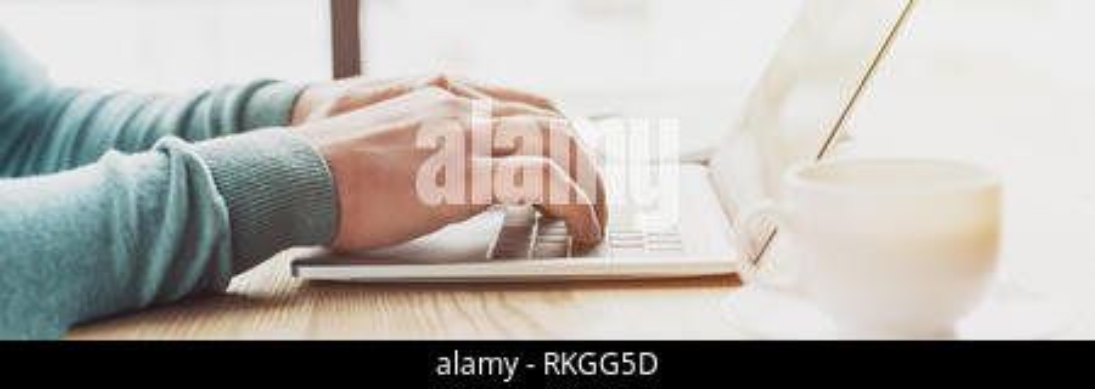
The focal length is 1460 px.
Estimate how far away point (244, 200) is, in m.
0.75
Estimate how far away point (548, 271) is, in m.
0.75
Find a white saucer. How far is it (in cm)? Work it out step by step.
Pixel: (816, 327)
Edge pixels: (723, 314), (1071, 317)
Size in pixels = sqrt((1071 - 723)^2 + (317 - 314)^2) = 348 px
Actual size ≈ 15.4 cm
Distance = focal length * actual size / size in pixels = 1460 * 15.4 / 348 = 64.6 cm
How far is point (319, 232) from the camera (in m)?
0.77
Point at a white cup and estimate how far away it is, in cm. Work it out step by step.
Pixel: (889, 241)
Edge pixels: (743, 224), (996, 254)
Size in pixels = sqrt((996 - 743)^2 + (254 - 224)^2) = 255 px
Actual size ≈ 10.2 cm
Distance = focal length * actual size / size in pixels = 1460 * 10.2 / 255 = 58.4 cm
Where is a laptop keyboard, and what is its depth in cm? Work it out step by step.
Pixel: (563, 244)
Edge pixels: (500, 234), (680, 237)
Size in pixels = sqrt((680 - 500)^2 + (237 - 234)^2) = 180 px
Actual size ≈ 10.1 cm
Distance = focal length * actual size / size in pixels = 1460 * 10.1 / 180 = 81.9 cm
